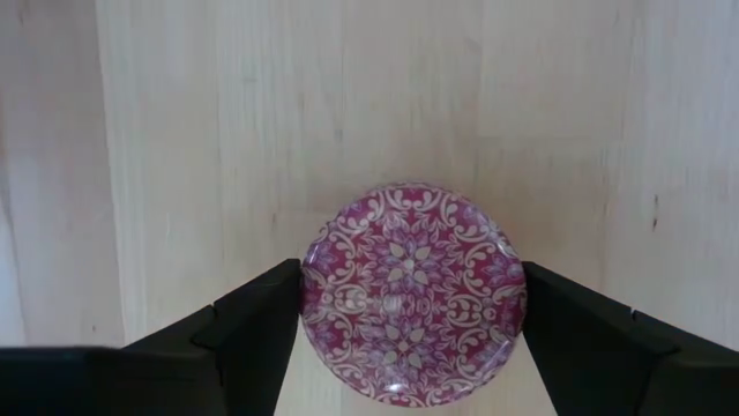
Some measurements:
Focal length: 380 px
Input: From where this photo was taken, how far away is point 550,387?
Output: 0.087 meters.
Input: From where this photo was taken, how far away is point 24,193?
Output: 0.147 meters.
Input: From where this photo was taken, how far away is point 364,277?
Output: 0.097 meters.
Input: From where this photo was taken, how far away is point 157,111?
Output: 0.136 meters.
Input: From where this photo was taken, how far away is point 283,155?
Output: 0.133 meters.
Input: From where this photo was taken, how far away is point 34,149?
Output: 0.143 meters.
